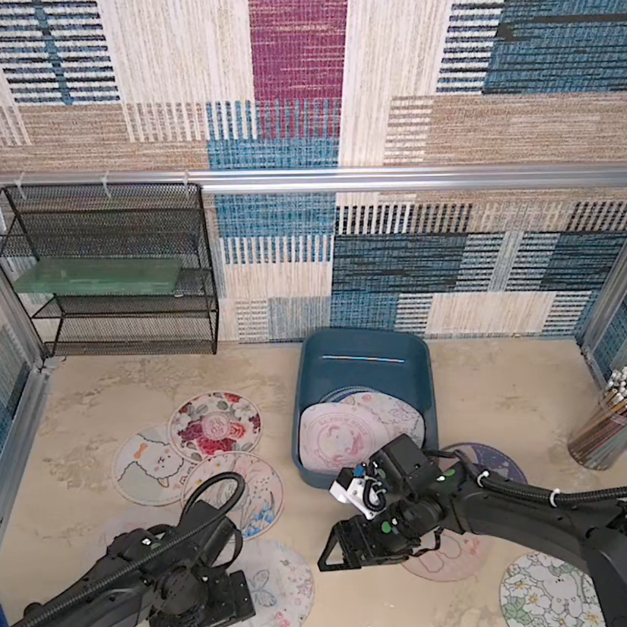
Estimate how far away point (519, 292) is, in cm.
118.3
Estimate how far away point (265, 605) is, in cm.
88.3
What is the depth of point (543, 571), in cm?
91.3
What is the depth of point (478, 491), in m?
0.64
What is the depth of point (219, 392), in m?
1.15
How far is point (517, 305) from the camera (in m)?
1.21
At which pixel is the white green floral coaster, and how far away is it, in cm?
(528, 594), 89.1 cm
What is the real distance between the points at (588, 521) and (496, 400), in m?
0.64
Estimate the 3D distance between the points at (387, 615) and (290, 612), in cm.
14.7
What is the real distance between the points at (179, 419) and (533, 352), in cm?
75.9
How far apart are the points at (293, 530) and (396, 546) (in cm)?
21.8
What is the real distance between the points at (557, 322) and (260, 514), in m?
0.77
